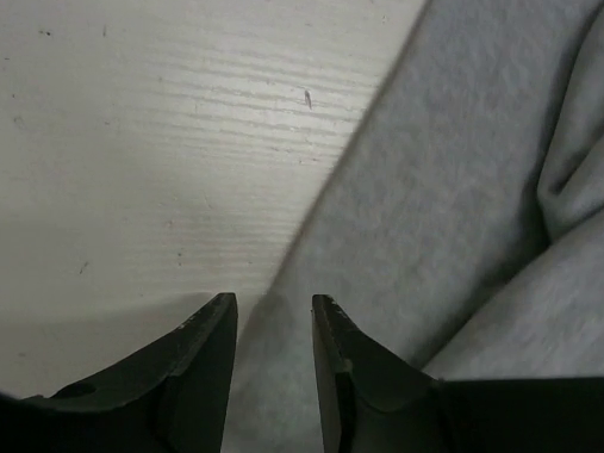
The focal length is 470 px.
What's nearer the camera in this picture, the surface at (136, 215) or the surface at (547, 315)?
the surface at (136, 215)
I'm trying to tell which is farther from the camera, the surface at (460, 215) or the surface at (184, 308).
the surface at (460, 215)
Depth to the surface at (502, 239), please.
around 20.3 cm
